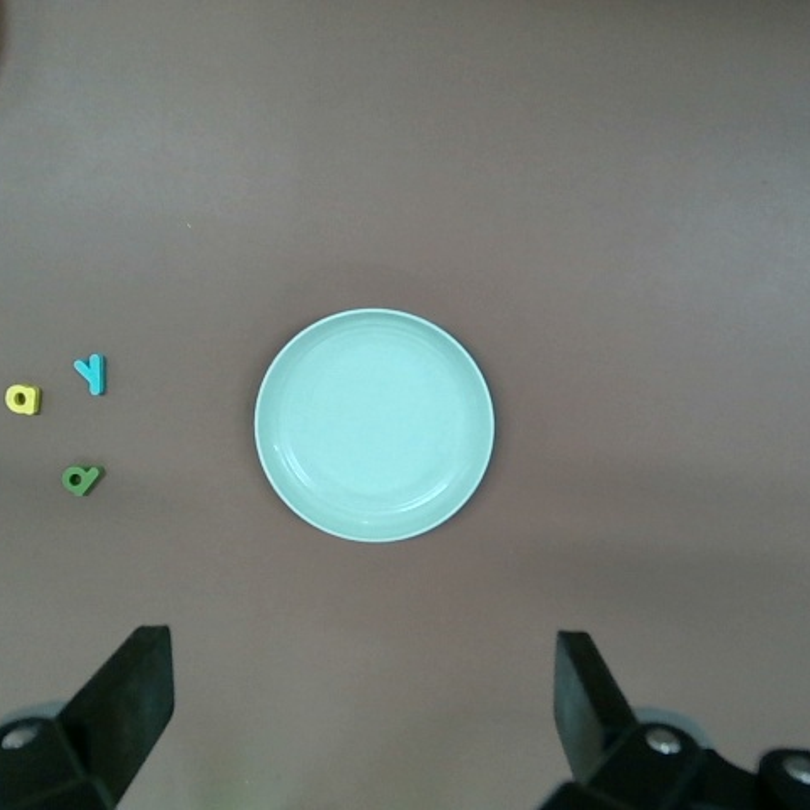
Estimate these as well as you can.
The separation between the fingertips and the blue plate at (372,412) measures 0.400m.
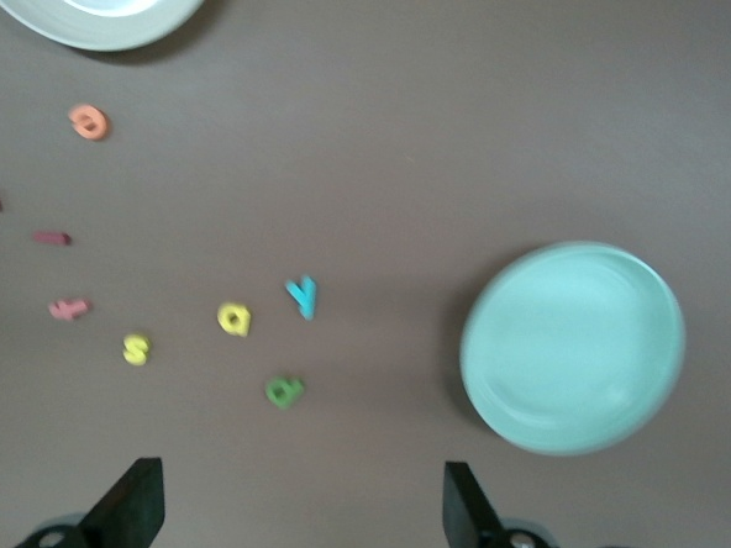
The separation between the fingertips and the blue plate at (571,357) measures 0.368m.
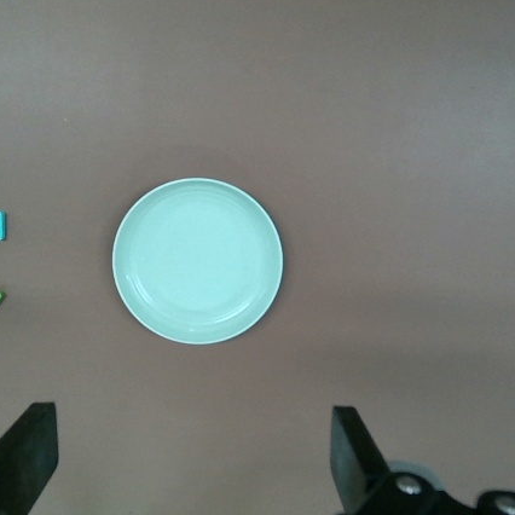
The separation between the fingertips and the blue plate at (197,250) measures 0.404m.
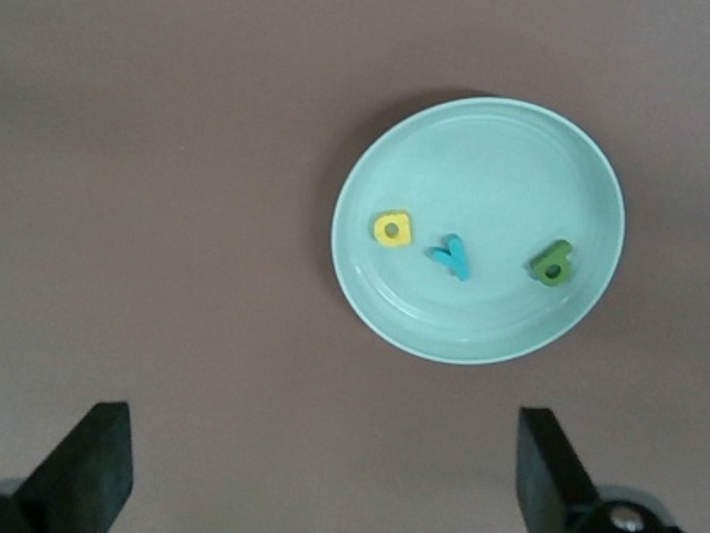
The separation between the fingertips and the blue plate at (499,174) measures 0.310m.
